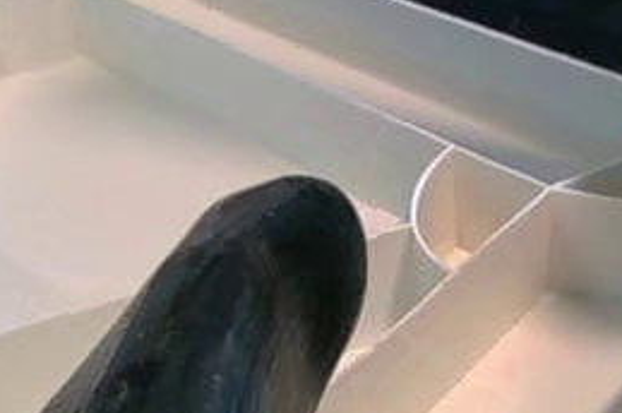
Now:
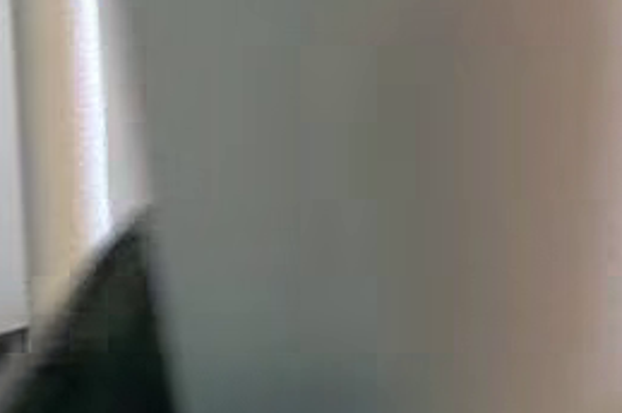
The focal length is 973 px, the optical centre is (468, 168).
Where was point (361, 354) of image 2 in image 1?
out of view
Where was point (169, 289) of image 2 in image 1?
moved
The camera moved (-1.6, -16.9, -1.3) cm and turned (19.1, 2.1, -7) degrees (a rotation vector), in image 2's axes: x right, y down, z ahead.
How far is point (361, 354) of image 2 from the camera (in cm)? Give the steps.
Match in image 1: out of view, so can't triangulate
Depth ≈ 5.9 cm
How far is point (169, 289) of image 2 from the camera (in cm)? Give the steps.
Match in image 1: it moved, so can't triangulate
Depth ≈ 6.7 cm
